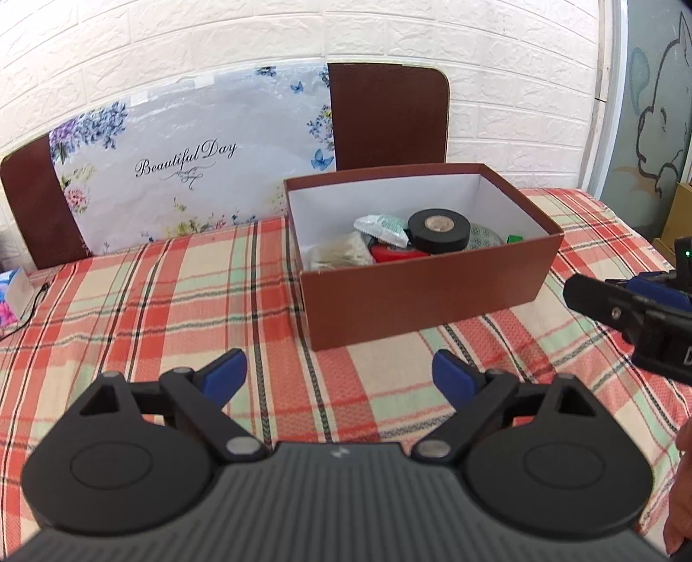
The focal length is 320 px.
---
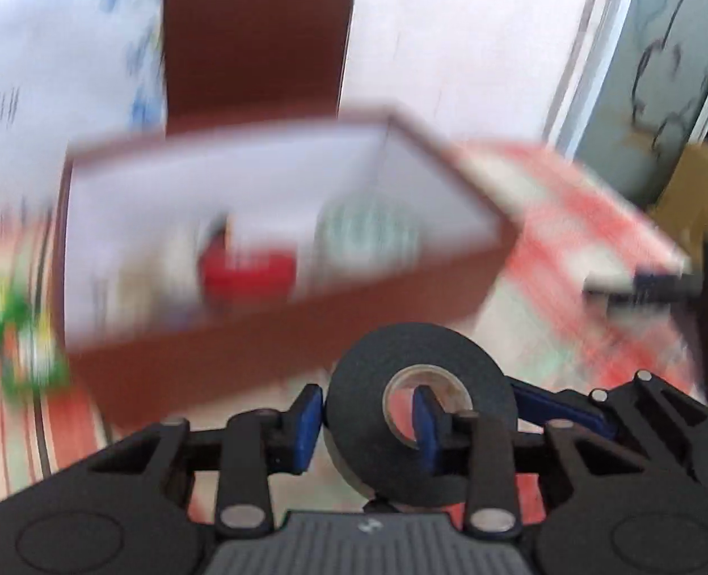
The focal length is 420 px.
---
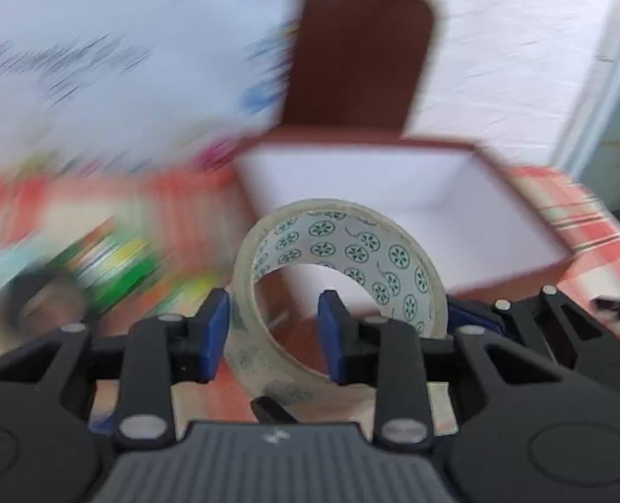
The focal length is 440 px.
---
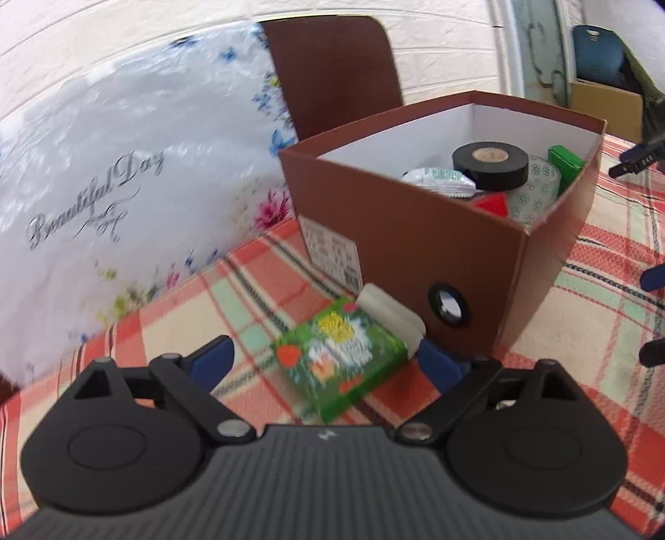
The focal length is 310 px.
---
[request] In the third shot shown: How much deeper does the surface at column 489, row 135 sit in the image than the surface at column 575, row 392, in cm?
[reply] around 64.7 cm
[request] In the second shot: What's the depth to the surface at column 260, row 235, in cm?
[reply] around 37.5 cm
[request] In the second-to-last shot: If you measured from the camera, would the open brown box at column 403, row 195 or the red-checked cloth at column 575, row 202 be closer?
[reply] the open brown box
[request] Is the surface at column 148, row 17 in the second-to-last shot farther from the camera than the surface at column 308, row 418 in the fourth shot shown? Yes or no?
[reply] yes
